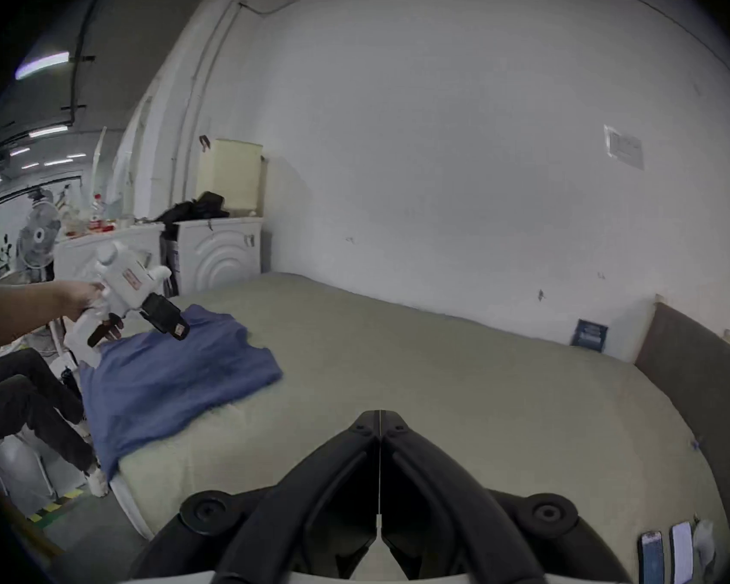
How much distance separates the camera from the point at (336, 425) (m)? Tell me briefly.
The camera is separated from the point at (336, 425) by 0.400 m.
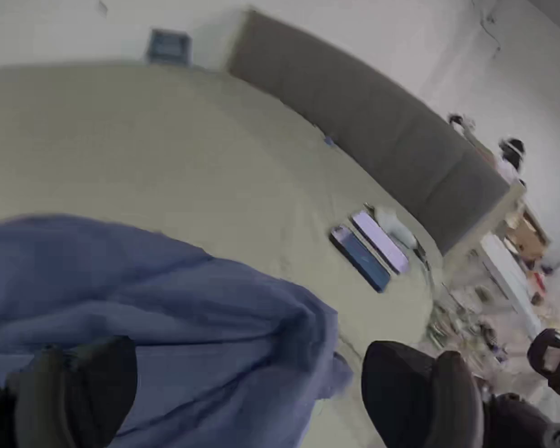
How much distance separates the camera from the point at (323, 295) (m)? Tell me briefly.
The camera is separated from the point at (323, 295) by 0.373 m.
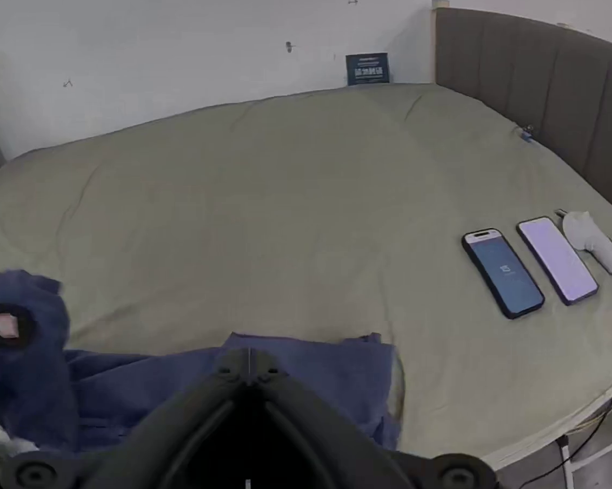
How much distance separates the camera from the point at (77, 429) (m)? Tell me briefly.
The camera is separated from the point at (77, 429) by 0.211 m.
